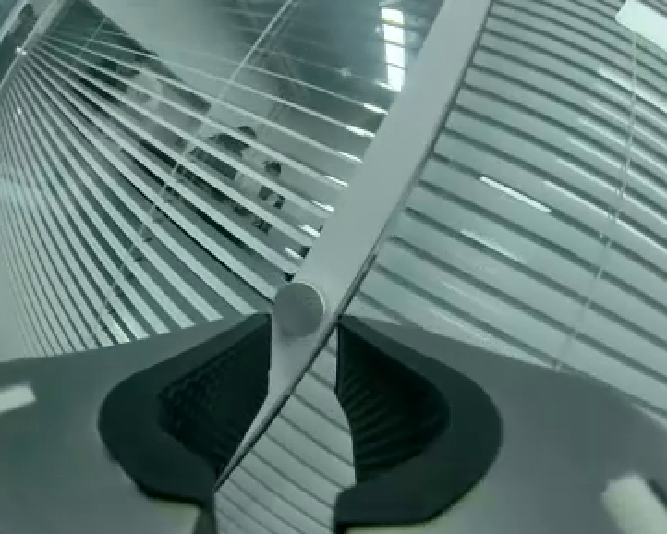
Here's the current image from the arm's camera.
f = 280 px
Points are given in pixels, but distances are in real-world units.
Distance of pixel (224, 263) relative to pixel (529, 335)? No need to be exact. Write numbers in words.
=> twenty-four centimetres
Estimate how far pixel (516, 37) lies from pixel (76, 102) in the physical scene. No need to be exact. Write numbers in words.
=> sixty-two centimetres
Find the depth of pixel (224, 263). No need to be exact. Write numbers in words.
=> twenty-three centimetres
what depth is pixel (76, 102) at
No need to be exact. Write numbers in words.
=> thirty centimetres
